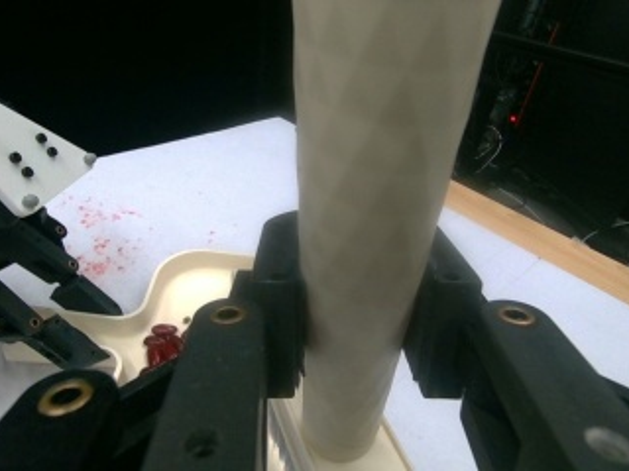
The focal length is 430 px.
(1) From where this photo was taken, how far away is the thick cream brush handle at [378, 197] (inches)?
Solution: About 2.4 in
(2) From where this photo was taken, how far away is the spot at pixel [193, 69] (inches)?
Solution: About 49.0 in
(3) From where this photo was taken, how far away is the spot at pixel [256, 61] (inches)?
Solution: About 54.8 in
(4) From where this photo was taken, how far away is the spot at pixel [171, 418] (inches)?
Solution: About 2.0 in
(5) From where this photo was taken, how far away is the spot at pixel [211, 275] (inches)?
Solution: About 12.9 in
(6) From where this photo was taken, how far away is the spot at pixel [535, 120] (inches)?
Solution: About 70.0 in
